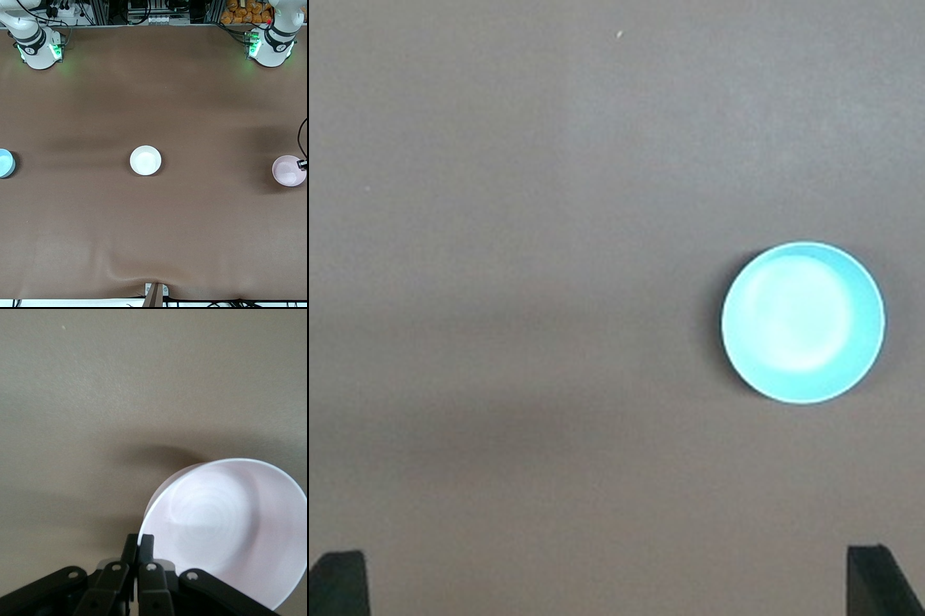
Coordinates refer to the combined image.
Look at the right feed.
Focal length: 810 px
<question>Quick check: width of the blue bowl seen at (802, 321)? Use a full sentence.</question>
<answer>The blue bowl seen at (802, 321) is approximately 4.9in in width.</answer>
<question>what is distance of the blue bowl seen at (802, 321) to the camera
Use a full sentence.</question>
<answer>The blue bowl seen at (802, 321) has a depth from the camera of 25.0in.</answer>
